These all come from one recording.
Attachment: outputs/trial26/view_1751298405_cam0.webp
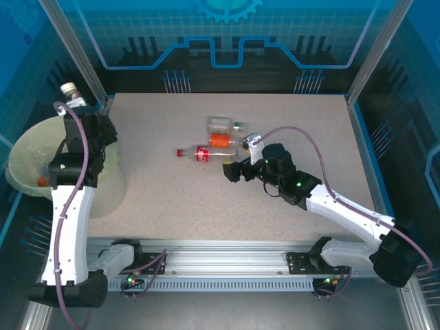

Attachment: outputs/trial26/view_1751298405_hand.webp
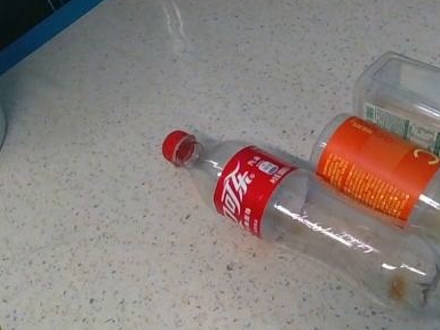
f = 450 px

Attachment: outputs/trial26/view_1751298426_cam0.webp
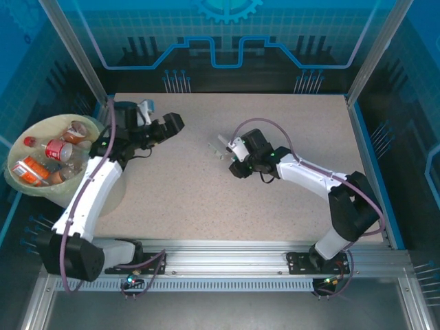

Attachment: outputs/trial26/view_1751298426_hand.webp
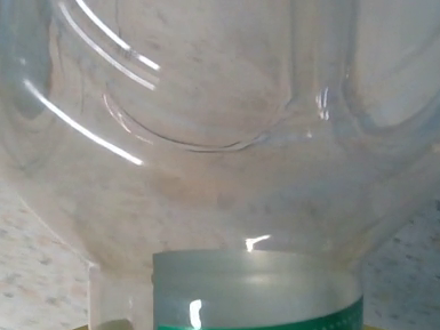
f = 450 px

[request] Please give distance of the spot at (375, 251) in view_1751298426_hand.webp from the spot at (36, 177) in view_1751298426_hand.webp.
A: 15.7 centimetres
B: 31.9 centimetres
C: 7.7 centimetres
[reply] A: 15.7 centimetres
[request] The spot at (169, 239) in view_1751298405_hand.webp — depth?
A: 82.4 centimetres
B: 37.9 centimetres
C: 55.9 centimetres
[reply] B: 37.9 centimetres
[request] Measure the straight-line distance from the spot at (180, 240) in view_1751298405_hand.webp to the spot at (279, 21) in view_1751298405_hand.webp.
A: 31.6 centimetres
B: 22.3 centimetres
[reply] A: 31.6 centimetres
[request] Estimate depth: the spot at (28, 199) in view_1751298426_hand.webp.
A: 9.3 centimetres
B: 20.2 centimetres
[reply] B: 20.2 centimetres
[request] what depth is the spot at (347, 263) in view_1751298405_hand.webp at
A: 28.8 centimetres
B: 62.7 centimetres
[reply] A: 28.8 centimetres
